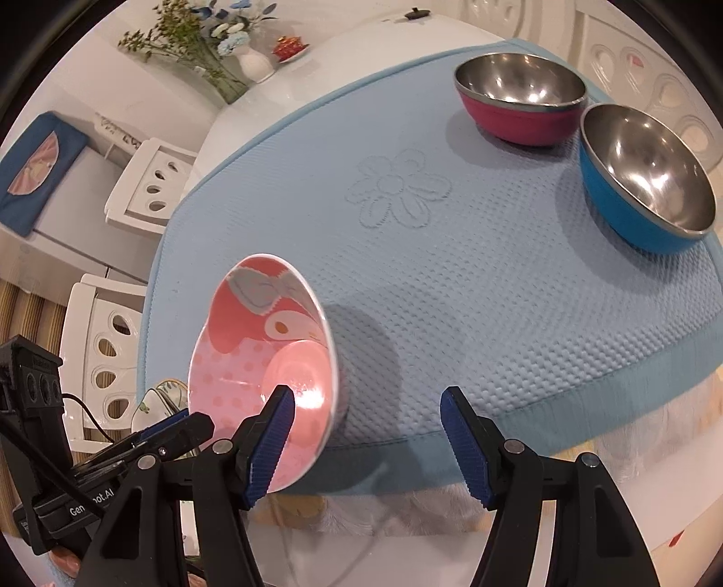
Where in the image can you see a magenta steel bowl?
[520,102]

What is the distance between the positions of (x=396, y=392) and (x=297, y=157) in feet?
0.969

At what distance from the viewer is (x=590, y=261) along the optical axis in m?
0.142

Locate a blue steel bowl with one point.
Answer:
(642, 181)

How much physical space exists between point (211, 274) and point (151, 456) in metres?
0.290

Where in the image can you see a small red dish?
(289, 48)

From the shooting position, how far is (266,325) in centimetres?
20.3

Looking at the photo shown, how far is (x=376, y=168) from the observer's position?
0.781 feet

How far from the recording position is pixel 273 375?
0.214 metres

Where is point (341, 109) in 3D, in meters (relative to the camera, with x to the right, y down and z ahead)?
(-0.030, -0.284, 0.296)

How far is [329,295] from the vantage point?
221mm

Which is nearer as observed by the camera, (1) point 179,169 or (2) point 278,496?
(2) point 278,496

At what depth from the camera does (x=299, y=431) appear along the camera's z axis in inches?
7.51

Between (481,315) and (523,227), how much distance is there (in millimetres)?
75

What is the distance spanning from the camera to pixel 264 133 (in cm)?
36.5

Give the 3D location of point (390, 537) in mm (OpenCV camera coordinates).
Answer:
(19, 157, 155)

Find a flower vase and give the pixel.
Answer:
(253, 63)

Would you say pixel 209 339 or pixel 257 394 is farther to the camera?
pixel 257 394

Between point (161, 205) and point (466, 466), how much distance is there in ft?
2.642

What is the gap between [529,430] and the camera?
13.9cm

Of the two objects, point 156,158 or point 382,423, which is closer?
point 382,423
